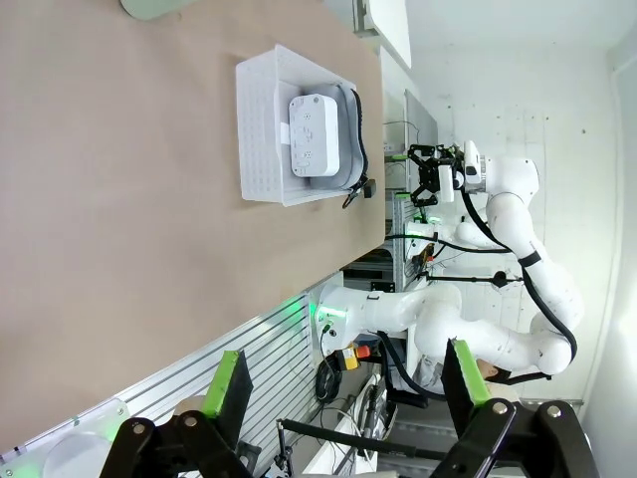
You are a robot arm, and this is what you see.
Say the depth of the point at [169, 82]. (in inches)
14.1
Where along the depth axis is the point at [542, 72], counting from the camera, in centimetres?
265.6
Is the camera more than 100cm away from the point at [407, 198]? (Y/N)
Y
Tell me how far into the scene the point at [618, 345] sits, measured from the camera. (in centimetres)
246.4
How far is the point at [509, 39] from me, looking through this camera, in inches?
107.3
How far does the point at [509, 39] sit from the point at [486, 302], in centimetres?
262.2
